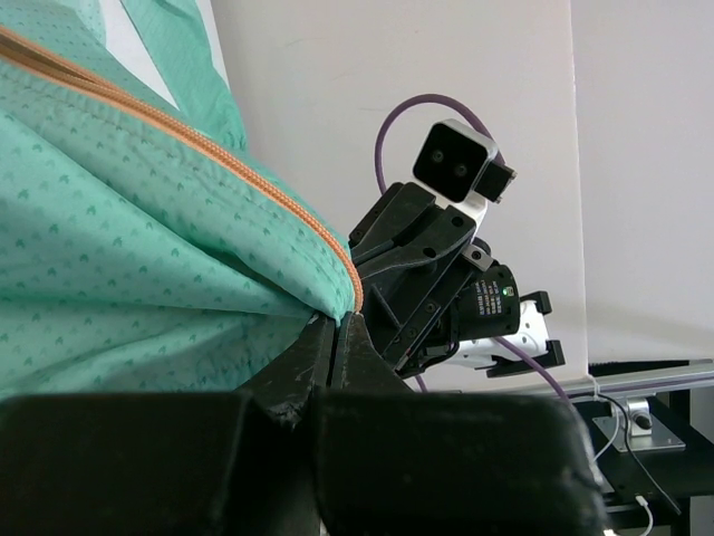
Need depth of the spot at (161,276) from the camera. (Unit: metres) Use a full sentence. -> From where the picture was taken, the spot at (161,276) is about 0.128 m away.
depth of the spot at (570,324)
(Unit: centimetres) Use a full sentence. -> The camera sees the spot at (570,324) at a depth of 78.8 cm.
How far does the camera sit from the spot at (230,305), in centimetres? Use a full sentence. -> The distance between the lens and the spot at (230,305) is 13.6 cm.
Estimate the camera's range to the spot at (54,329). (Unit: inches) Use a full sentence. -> Relative to the camera, the spot at (54,329) sits at a depth of 5.3 in.
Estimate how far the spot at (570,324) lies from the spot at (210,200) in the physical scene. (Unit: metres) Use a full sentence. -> The distance separating the spot at (210,200) and the spot at (570,324) is roughly 0.793 m.
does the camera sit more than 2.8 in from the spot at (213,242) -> Yes.
